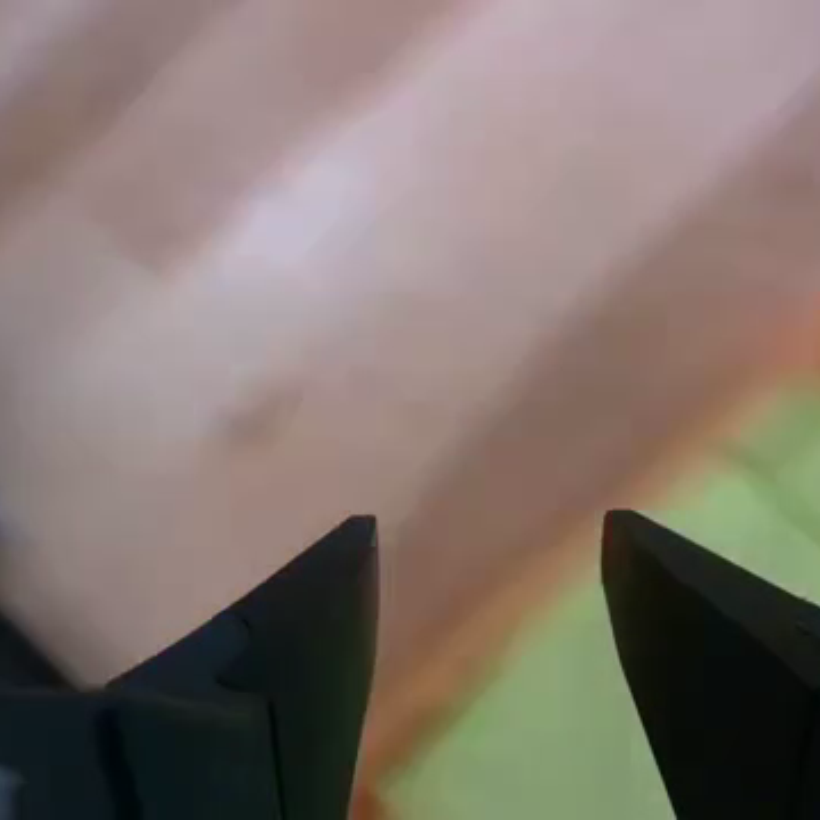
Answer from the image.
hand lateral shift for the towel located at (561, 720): 3.4 cm to the right
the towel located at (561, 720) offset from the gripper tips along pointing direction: 8.7 cm
